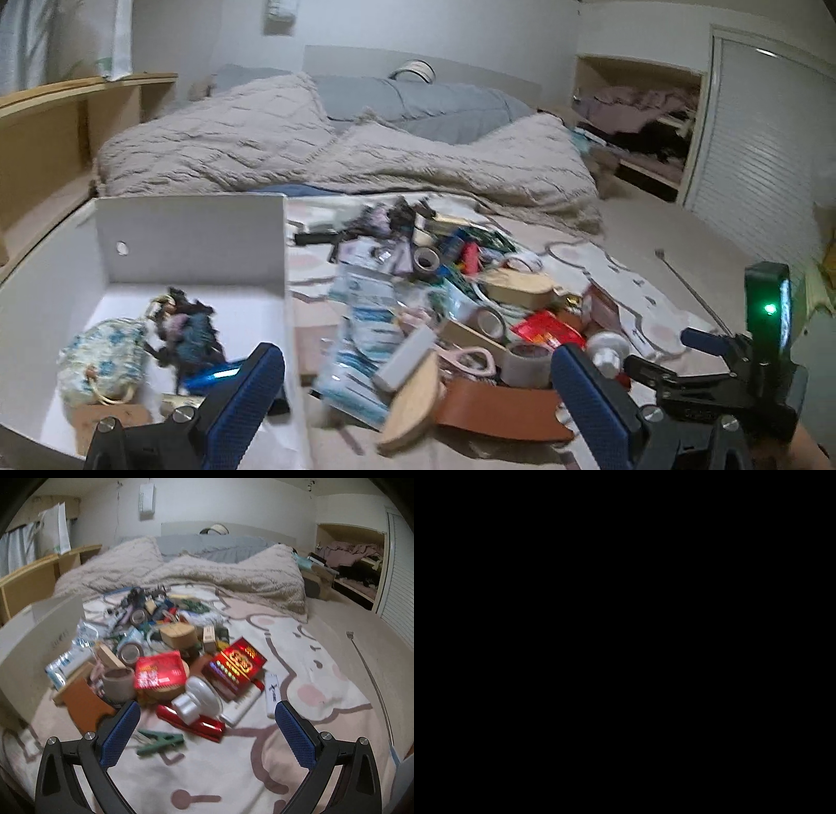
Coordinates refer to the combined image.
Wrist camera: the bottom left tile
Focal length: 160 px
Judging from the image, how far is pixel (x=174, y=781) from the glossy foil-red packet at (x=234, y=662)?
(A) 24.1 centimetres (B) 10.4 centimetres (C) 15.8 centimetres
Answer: C
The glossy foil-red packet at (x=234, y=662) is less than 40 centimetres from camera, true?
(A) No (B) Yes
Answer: B
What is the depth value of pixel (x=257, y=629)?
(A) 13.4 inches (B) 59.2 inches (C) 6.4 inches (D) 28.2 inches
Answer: A
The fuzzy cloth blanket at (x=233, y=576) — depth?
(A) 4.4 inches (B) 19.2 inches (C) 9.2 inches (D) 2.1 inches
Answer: B
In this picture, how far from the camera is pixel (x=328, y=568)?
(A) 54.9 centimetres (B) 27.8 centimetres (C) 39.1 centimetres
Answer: A
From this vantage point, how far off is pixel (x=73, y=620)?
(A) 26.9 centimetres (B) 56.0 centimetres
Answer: A
